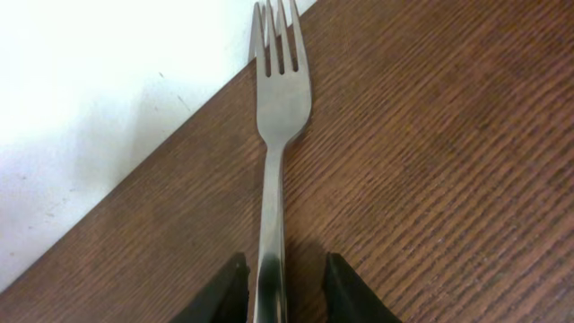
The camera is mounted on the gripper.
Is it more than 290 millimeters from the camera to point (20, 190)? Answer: no
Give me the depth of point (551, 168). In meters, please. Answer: 0.090 meters
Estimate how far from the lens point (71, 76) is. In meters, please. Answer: 0.112 meters
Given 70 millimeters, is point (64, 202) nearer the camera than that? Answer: no
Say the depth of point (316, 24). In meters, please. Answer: 0.145 meters
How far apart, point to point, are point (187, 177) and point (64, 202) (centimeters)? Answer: 6.3 centimeters
